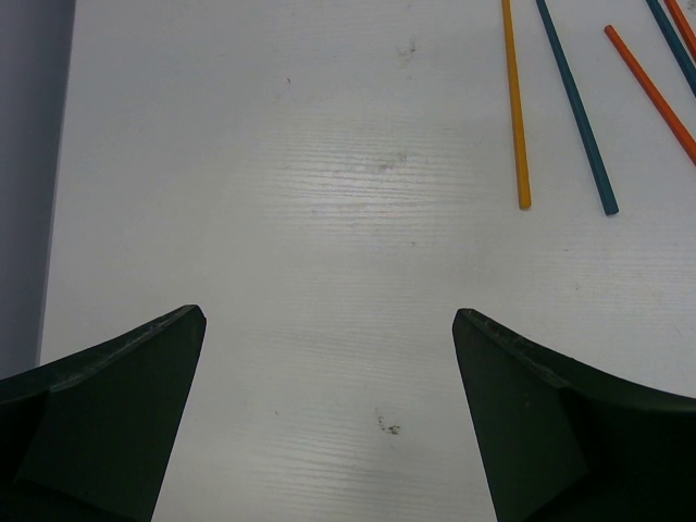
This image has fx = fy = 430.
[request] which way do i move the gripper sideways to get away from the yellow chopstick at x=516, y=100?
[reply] Left.
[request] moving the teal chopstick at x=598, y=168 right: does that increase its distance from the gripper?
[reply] Yes.
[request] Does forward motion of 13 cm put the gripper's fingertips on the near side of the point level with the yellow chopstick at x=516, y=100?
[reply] Yes.
